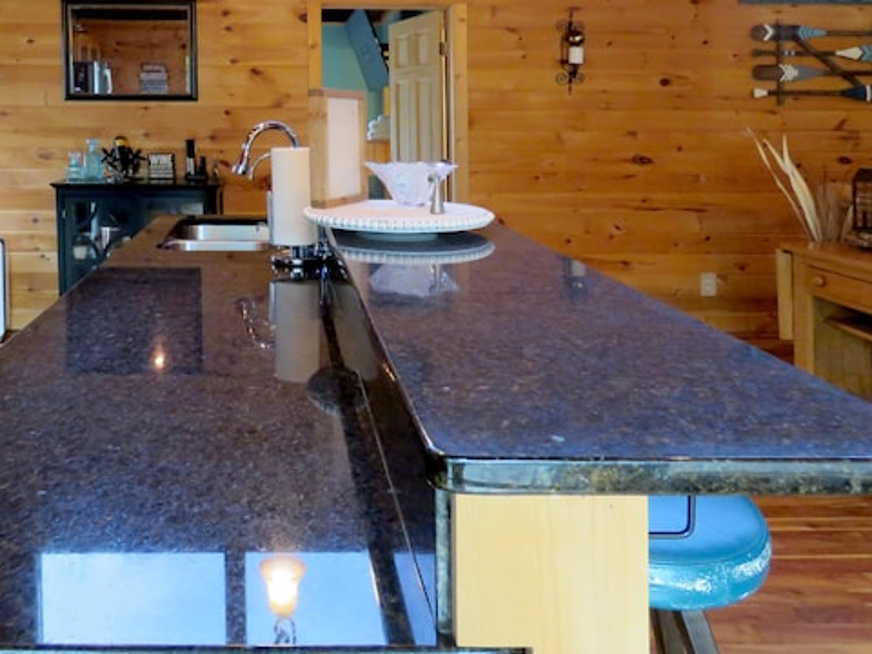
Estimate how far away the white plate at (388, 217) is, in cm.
175.1
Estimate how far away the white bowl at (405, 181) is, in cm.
196.1
